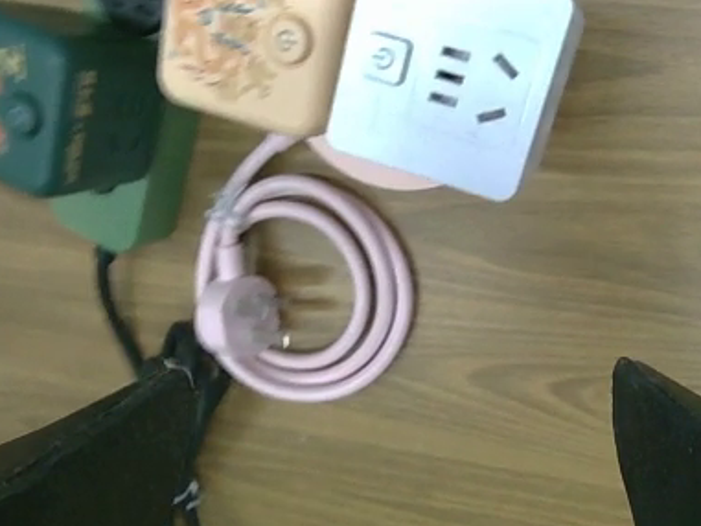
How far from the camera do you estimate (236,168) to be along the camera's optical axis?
33.2cm

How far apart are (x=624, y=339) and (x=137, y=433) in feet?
0.723

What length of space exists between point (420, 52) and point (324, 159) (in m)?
0.089

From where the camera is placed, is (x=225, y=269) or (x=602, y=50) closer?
(x=602, y=50)

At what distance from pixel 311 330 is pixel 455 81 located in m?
0.166

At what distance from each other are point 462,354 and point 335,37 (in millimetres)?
156

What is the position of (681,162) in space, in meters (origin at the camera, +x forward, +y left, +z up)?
(0.265, -0.125, 0.038)

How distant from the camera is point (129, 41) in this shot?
277 mm

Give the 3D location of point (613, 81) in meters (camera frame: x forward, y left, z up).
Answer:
(0.267, -0.099, 0.068)

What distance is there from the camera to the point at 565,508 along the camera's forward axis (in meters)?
0.317

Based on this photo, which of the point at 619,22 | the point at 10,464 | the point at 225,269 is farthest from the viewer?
the point at 225,269

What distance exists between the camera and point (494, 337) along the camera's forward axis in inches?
12.15

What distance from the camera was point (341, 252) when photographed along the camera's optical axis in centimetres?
32.4

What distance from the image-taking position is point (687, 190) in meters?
0.267

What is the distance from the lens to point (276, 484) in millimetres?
369

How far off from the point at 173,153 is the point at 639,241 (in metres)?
0.199

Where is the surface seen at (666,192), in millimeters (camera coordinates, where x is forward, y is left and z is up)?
(269, -121, 27)

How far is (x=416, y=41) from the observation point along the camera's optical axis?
0.665 feet

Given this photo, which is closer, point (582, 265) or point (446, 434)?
point (582, 265)

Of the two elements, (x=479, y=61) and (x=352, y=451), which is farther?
(x=352, y=451)

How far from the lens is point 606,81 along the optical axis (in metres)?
0.268

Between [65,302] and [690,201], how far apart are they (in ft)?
0.994

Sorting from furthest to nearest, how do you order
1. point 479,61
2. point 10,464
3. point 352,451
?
point 352,451, point 479,61, point 10,464
